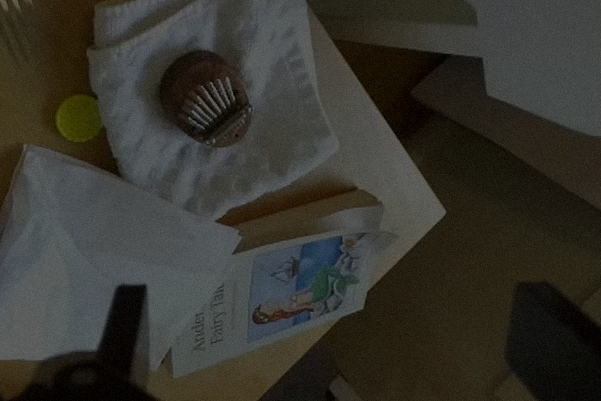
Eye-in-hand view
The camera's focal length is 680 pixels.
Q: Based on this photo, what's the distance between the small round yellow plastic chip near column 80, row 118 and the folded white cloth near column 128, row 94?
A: 38mm
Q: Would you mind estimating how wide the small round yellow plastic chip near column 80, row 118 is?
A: 30mm
